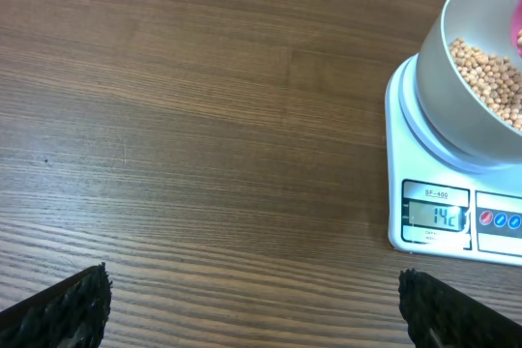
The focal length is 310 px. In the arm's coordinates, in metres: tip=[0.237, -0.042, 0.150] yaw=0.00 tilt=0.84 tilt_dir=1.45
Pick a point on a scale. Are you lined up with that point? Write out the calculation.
Scale: at (467, 214)
Spot straight below the gripper: (232, 293)
Gap right in the picture ≈ 0.206 m
Gap up in the picture ≈ 0.069 m
Picture right, in the arm's axes = (cos(yaw), sin(yaw)) = (cos(0.00), sin(0.00)) = (1.000, 0.000)
Picture up, in the arm's axes = (-sin(yaw), cos(yaw)) = (0.000, 1.000)
Move = gap right * picture right + gap up * picture up = 0.206 * (1.000, 0.000) + 0.069 * (0.000, 1.000) = (0.206, 0.069) m
Goal = tip + move = (0.237, -0.042) + (0.206, 0.069) = (0.443, 0.027) m
Length of the move = sqrt(0.206^2 + 0.069^2) = 0.217 m
Lined up (within 0.02 m)? 0.217 >= 0.02, so no
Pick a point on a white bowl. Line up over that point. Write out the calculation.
White bowl: at (476, 19)
Spot straight below the gripper: (232, 293)
Gap right in the picture ≈ 0.218 m
Gap up in the picture ≈ 0.248 m
Picture right, in the arm's axes = (cos(yaw), sin(yaw)) = (cos(0.00), sin(0.00)) = (1.000, 0.000)
Picture up, in the arm's axes = (-sin(yaw), cos(yaw)) = (0.000, 1.000)
Move = gap right * picture right + gap up * picture up = 0.218 * (1.000, 0.000) + 0.248 * (0.000, 1.000) = (0.218, 0.248) m
Goal = tip + move = (0.237, -0.042) + (0.218, 0.248) = (0.455, 0.206) m
Length of the move = sqrt(0.218^2 + 0.248^2) = 0.330 m
Lined up before moving (within 0.02 m)? 0.330 >= 0.02, so no
